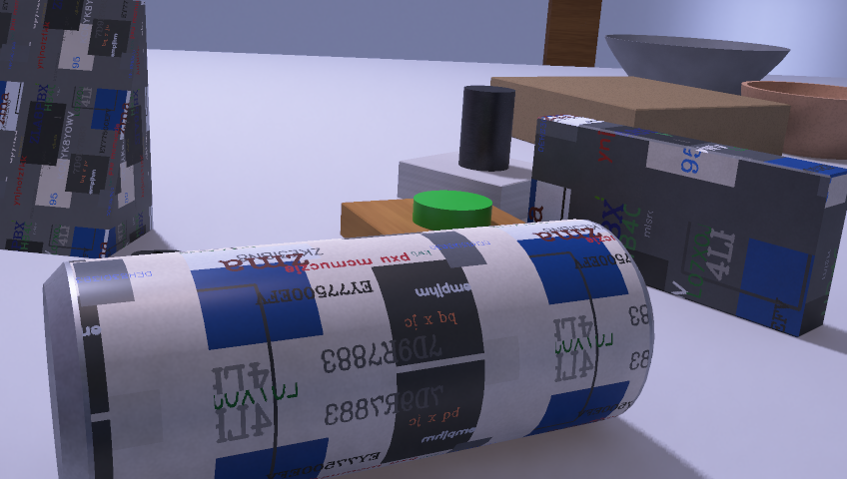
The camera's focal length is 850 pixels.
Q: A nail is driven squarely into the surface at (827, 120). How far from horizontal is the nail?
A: 17°
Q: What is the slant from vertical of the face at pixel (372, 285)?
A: 55°
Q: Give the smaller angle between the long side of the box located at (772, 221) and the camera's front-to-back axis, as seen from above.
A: 43°
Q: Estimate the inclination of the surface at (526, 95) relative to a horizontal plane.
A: 90°
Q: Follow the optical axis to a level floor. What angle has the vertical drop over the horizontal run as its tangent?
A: 17°
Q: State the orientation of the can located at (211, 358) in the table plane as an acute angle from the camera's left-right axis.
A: 26°
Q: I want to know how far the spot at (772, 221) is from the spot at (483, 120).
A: 16.6 cm
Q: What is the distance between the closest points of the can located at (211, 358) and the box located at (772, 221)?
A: 9.4 cm
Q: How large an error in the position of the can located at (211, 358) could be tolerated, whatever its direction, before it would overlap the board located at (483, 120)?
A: 15.6 cm
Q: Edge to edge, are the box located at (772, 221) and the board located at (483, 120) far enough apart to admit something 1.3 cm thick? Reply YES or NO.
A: YES
